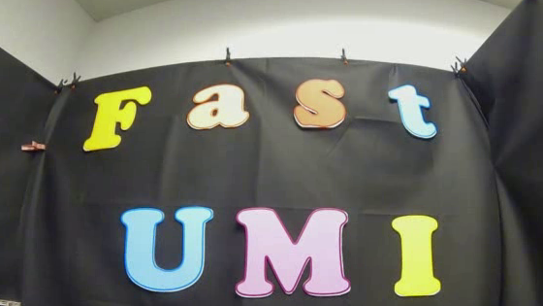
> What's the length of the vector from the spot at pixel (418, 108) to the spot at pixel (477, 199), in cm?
46.4 cm
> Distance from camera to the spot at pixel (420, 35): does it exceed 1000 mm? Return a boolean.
True
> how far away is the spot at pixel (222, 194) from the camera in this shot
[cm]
101.9 cm
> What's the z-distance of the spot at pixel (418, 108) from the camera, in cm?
116.7 cm
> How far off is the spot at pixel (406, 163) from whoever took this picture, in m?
1.056 m
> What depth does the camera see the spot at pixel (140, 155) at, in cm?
111.1 cm
